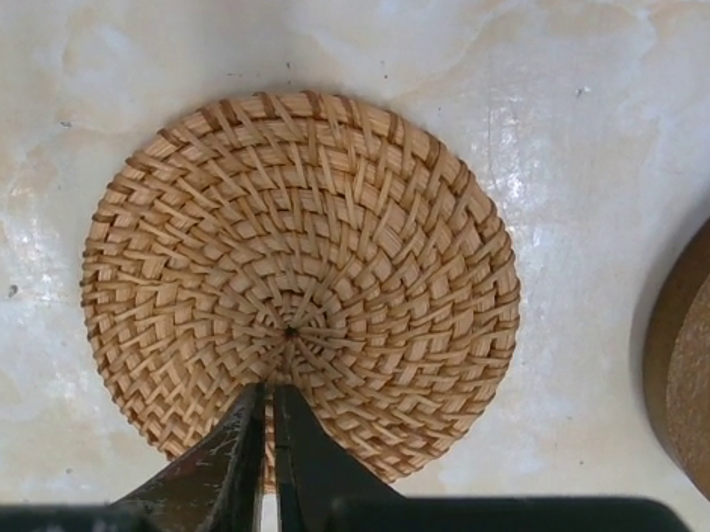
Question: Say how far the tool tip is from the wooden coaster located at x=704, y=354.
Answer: 101 mm.

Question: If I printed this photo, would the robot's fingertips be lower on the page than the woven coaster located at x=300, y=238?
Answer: Yes.

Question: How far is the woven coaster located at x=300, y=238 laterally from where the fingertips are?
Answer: Right by 7 mm.

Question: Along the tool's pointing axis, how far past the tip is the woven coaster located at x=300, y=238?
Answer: 19 mm.

